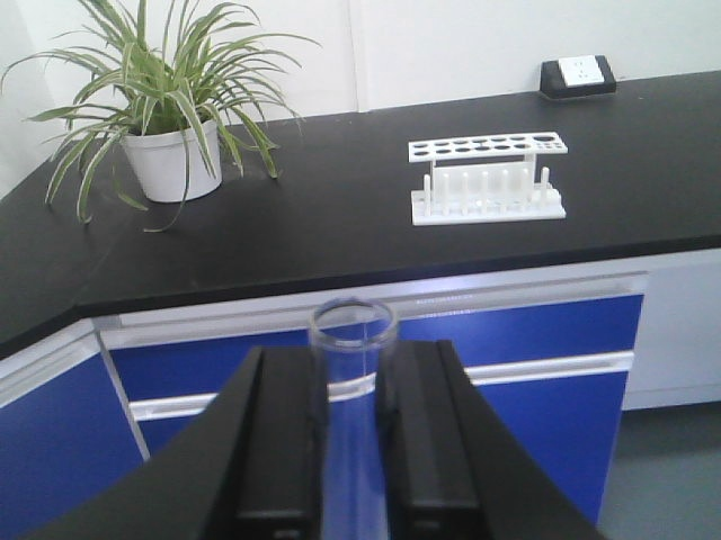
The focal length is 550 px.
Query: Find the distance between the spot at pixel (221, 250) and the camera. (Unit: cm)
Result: Estimated at 81.9 centimeters.
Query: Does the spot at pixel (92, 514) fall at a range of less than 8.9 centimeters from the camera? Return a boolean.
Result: True
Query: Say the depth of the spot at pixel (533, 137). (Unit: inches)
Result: About 32.6 inches from the camera.
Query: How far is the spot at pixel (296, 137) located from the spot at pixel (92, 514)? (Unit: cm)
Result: The distance is about 119.6 centimeters.
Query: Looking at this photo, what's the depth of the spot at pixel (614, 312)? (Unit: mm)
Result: Somewhere near 816 millimeters.
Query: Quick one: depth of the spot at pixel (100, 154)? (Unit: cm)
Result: Looks like 89.3 centimeters.
